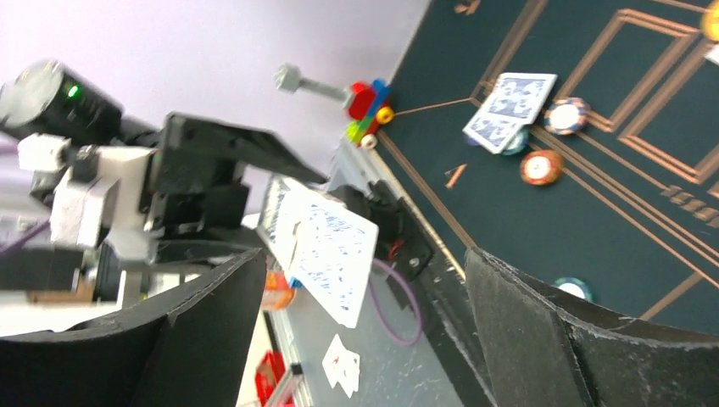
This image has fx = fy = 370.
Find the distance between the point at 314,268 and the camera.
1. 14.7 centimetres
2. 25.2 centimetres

2.

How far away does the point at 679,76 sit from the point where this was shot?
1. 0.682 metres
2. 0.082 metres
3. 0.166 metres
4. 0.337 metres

4.

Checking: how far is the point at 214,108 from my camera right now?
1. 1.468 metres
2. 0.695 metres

2.

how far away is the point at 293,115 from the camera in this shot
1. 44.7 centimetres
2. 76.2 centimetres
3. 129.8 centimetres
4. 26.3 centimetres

2.

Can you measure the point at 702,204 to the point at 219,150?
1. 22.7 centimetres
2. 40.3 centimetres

2.

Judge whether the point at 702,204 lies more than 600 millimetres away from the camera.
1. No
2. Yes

1.

